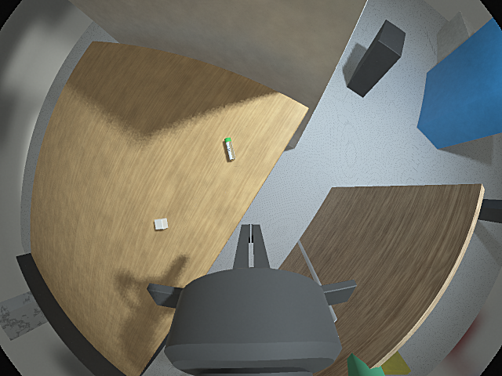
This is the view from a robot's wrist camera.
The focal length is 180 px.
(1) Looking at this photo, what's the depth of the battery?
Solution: 38.9 cm
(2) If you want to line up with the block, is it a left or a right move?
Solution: left
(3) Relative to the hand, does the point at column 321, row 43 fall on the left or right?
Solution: right
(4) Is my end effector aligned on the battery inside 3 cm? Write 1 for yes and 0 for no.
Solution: 0
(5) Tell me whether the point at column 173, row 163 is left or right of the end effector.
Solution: left
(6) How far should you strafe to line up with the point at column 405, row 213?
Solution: right 39.3 cm
